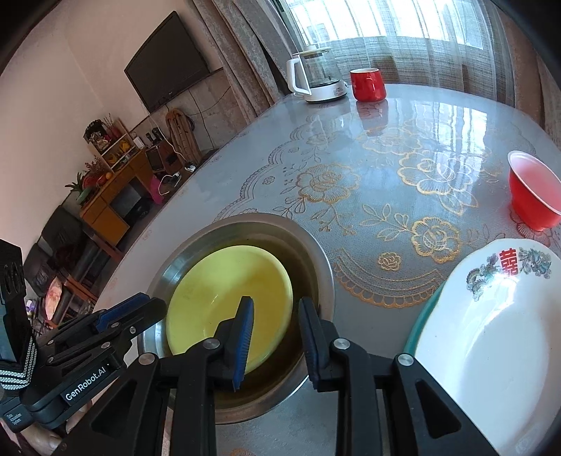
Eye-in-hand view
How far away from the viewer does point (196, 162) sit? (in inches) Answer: 67.6
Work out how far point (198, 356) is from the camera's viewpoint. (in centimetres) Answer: 6.9
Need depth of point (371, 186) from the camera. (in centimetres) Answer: 24.2
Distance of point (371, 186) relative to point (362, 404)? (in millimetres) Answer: 247
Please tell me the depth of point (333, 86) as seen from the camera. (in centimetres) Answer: 46.2
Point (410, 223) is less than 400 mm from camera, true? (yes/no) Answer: yes
